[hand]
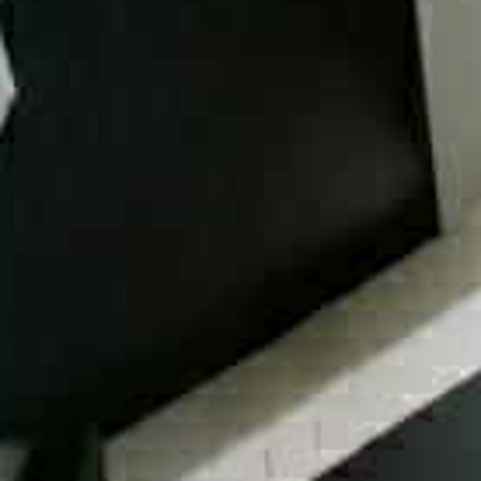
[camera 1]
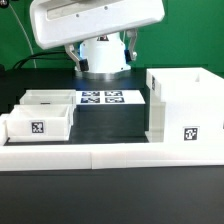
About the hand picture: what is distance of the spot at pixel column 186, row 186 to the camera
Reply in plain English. I'd estimate 8.3in.
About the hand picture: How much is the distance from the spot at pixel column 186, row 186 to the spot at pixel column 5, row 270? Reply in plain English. 2.6in or so.
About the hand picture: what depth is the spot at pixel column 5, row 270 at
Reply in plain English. It's about 8.2in away.
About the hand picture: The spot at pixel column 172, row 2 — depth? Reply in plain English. Depth: 7.6in.
